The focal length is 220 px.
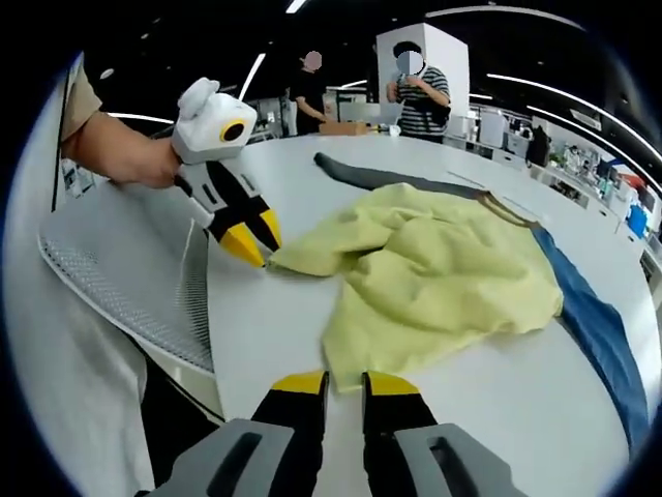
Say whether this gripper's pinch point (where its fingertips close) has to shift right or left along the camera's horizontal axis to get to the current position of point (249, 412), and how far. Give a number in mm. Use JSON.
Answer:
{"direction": "left", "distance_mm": 63}

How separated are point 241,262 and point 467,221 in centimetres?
28.8

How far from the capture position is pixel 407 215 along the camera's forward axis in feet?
0.671

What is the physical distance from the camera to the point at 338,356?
0.129 meters

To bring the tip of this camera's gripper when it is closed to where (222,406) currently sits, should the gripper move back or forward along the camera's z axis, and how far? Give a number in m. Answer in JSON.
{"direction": "back", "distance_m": 0.027}

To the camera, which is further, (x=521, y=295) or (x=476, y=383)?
(x=521, y=295)

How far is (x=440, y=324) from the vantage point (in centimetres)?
13.9

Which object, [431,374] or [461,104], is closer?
[431,374]

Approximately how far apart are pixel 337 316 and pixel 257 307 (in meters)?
0.065

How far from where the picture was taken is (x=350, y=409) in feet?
0.337

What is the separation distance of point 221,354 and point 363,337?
0.101m

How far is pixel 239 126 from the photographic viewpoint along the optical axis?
0.157 meters

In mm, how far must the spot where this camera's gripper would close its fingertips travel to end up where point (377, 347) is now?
15

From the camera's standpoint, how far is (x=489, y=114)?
1.486m

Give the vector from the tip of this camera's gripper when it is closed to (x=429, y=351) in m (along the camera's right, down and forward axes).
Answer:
(0.047, -0.002, -0.001)

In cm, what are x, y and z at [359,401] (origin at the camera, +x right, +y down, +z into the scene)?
(1.1, 7.4, 10.6)

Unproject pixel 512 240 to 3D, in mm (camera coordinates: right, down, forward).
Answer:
(230, -37, 223)

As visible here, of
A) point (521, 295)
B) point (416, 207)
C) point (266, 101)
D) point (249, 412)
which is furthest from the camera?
point (266, 101)

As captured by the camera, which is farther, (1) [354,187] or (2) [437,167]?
(2) [437,167]

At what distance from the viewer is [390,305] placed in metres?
0.152

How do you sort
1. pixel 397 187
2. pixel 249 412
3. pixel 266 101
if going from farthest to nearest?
pixel 266 101 > pixel 397 187 > pixel 249 412

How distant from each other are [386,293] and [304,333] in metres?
0.065

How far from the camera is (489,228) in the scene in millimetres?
247

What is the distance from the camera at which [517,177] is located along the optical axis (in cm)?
56.6

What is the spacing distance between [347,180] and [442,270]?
30.0cm

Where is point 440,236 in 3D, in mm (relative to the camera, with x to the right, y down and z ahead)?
(89, -29, 178)

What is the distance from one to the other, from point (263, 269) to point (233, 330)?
0.073 metres
